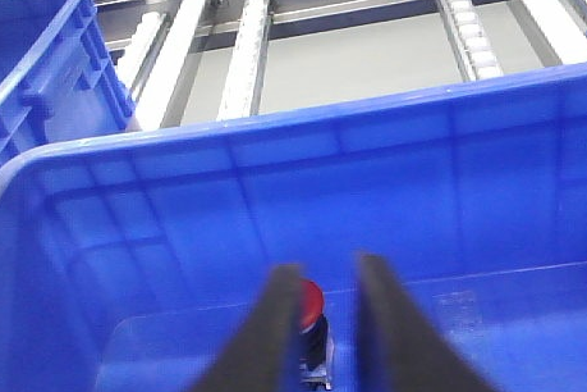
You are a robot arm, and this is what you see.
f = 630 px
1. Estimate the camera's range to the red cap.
15.1in
